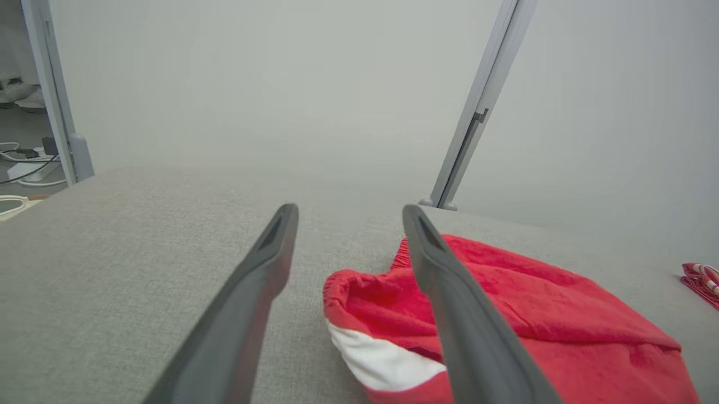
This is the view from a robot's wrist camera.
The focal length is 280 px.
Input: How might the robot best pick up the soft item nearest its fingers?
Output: Pinch a raised fold and lift gently
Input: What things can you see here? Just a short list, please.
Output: Gripper fingers, red and white cloth, patterned red cloth, grey surface, pale panels, metal posts, cables
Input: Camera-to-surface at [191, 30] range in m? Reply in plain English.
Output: Depth: 0.607 meters.
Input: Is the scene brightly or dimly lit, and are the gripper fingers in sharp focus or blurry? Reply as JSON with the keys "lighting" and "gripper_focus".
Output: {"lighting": "bright", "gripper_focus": "blurry"}
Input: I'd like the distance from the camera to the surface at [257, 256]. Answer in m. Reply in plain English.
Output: Estimated at 0.076 meters.
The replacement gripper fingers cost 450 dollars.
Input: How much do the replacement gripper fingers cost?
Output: The replacement gripper fingers cost 450 dollars.
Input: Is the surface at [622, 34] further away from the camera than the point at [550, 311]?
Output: Yes.
